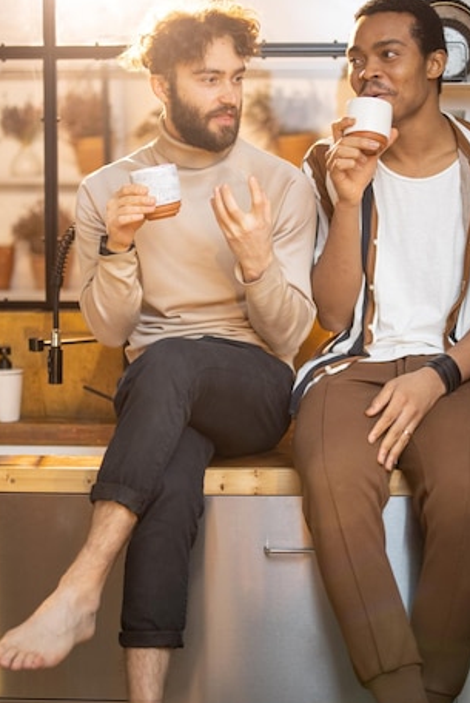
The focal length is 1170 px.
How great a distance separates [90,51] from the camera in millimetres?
3144

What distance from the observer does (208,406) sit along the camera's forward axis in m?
2.24

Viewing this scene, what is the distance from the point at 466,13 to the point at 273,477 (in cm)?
136

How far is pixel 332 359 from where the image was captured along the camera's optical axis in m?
2.41

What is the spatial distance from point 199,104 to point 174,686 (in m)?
1.22

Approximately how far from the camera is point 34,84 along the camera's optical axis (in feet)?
10.4

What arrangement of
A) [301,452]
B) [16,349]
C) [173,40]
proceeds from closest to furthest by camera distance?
[301,452]
[173,40]
[16,349]

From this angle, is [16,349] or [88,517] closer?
[88,517]

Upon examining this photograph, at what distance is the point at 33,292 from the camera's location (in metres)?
3.22

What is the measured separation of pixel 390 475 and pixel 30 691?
0.87m

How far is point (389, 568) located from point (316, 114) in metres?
1.47

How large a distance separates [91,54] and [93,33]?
6cm

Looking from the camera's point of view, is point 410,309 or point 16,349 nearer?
point 410,309

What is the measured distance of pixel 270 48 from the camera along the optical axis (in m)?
3.10

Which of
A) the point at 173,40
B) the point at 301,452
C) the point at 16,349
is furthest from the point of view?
the point at 16,349

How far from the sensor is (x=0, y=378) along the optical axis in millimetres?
3073

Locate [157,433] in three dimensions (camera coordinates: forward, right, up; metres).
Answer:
(2.07, -0.14, -0.15)

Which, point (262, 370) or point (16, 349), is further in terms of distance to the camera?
point (16, 349)

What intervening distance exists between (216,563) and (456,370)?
0.61 m

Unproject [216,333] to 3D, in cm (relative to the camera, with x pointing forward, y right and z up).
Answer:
(247, -4, 4)

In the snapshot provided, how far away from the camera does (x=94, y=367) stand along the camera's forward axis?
3133 mm

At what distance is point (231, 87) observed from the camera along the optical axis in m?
2.54

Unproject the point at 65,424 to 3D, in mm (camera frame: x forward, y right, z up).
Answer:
(3052, -439, -189)
